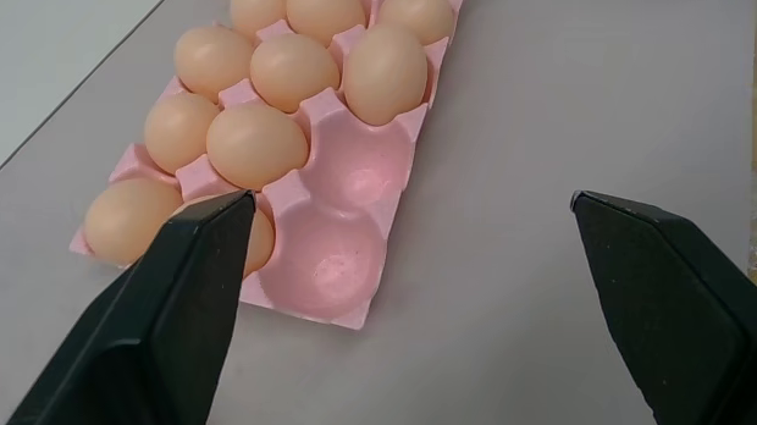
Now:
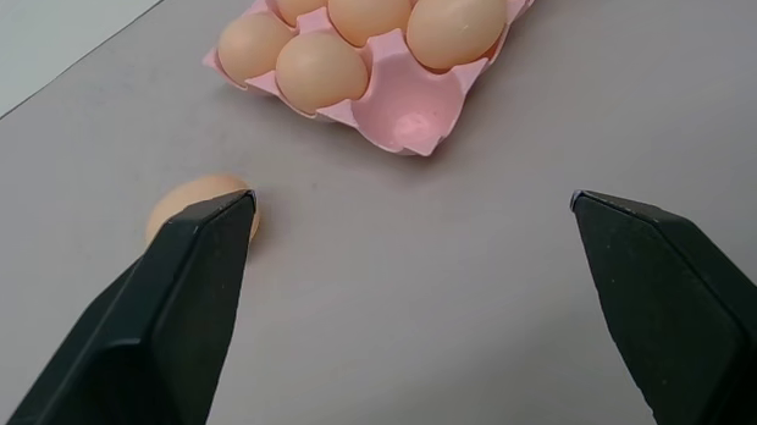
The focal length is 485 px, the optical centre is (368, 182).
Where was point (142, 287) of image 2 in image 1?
on the gripper
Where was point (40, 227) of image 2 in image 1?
out of view
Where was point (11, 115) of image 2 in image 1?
out of view
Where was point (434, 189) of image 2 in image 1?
[376, 348]
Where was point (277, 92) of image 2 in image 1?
hidden
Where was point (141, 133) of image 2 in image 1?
[9, 343]
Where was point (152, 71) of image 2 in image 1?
[13, 252]
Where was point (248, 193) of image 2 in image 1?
on the gripper
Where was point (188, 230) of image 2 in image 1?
on the gripper
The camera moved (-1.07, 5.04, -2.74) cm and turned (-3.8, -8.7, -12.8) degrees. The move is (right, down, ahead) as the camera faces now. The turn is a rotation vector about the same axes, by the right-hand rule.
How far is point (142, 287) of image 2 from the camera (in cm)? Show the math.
In image 1: it moves with the camera, so can't triangulate
Depth by eye: about 6.3 cm
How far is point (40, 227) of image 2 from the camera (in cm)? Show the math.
In image 1: out of view, so can't triangulate
Depth by eye: about 23.9 cm
